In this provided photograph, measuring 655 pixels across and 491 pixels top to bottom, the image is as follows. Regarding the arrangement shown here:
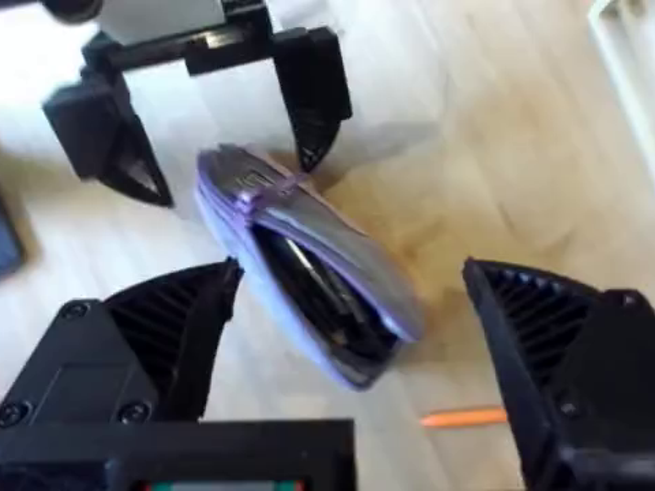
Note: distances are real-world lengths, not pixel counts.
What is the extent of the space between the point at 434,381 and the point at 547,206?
0.175m

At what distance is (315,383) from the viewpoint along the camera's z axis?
16.46 inches

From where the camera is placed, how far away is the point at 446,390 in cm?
40.9

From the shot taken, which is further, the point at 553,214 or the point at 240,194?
the point at 553,214

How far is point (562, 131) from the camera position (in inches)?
16.48

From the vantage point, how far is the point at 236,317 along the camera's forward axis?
1.408 ft

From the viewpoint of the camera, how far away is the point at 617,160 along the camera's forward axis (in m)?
0.413

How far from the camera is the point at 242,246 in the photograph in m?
0.347

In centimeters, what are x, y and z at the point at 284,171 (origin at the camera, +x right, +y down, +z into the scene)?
(-3.5, -6.0, 40.5)

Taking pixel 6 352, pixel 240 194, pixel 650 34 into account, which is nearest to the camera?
pixel 240 194

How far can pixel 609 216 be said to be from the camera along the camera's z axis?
41.0 centimetres

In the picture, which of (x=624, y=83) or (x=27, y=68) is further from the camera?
(x=27, y=68)

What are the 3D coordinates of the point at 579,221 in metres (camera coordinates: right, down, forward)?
(0.212, -0.020, 0.412)

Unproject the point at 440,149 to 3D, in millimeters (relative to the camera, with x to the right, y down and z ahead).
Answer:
(97, -83, 426)

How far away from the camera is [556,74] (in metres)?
0.423

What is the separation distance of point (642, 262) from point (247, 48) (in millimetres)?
354

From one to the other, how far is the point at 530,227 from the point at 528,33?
171 millimetres

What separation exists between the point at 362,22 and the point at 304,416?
34.6cm

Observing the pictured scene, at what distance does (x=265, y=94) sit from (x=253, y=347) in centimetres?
22.1

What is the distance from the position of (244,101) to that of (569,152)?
28.5 cm

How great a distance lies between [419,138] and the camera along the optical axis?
429mm

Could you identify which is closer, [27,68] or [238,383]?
[238,383]

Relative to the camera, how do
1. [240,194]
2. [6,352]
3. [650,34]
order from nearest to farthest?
[240,194]
[650,34]
[6,352]
